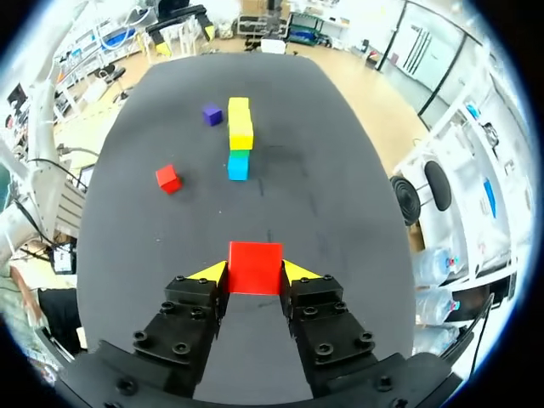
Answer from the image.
extra camera distance the surface at (382, 201) compared to the red cube near (254, 266):
20.5 cm.
viewer distance to the surface at (410, 216):
78.2 cm.
camera depth of the surface at (314, 267):
24.8 cm.
